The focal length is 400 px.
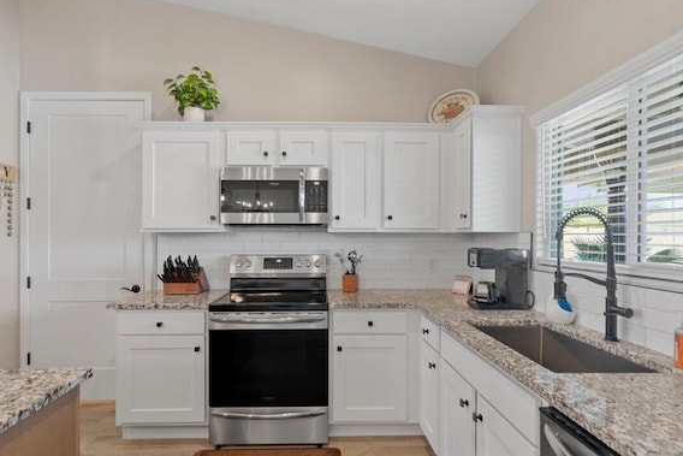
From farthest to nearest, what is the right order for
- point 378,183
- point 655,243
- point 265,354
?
point 378,183 > point 265,354 > point 655,243

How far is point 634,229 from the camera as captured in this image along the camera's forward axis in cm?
168

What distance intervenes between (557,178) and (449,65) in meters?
1.51

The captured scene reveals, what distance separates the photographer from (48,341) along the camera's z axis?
3072mm

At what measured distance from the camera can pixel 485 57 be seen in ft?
10.2

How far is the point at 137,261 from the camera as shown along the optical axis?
311 centimetres

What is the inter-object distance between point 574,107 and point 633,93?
33 cm

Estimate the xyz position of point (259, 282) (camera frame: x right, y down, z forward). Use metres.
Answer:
(-0.64, 0.42, 3.05)

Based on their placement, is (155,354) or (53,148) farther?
(53,148)

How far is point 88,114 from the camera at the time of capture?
10.2 feet

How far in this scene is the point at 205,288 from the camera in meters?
3.01

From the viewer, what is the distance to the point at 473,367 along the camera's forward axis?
5.58 ft

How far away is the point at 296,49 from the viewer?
3215 millimetres

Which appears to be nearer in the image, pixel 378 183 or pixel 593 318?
pixel 593 318

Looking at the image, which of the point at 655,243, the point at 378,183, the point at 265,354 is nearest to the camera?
the point at 655,243

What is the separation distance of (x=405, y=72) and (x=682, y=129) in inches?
84.0

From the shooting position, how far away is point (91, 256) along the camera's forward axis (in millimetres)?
3103

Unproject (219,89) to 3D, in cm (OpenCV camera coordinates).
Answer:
(-99, -112, 318)

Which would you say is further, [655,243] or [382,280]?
[382,280]

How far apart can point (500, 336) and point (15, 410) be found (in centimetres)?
191

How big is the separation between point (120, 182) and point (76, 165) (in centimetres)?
38

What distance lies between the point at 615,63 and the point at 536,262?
1109 mm

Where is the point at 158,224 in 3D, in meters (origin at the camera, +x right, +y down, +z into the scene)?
(-1.33, -0.03, 2.82)
